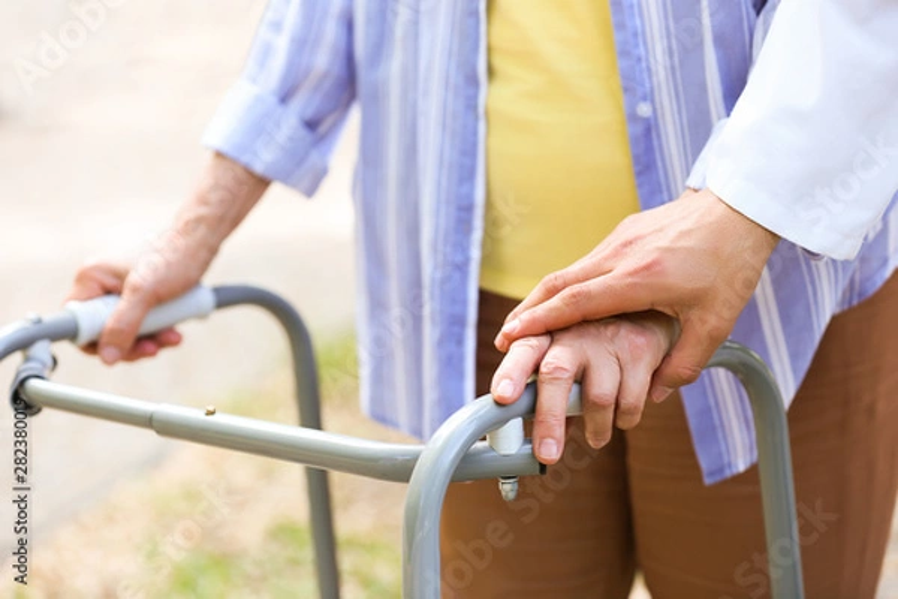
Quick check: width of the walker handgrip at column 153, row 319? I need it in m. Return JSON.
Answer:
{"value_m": 0.04}
